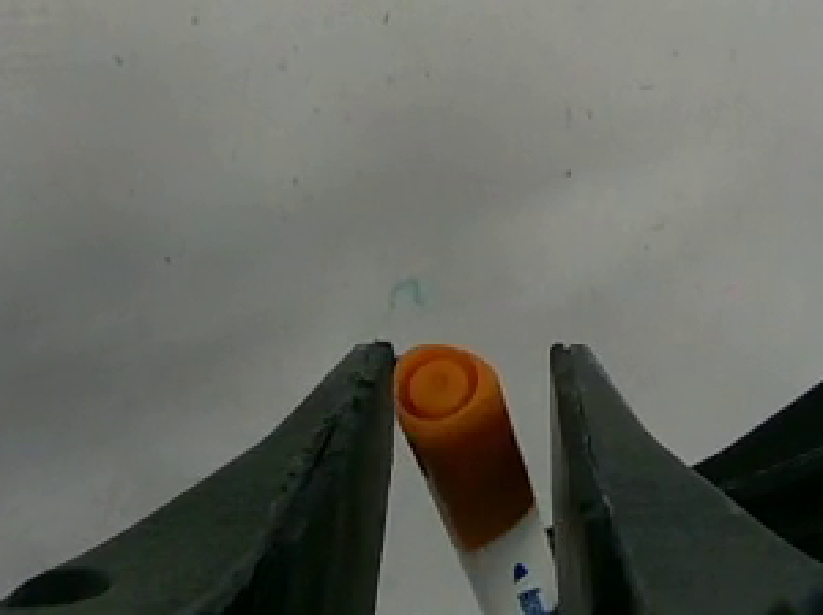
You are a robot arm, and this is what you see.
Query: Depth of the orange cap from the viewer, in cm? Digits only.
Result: 12
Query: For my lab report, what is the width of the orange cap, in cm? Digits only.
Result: 1
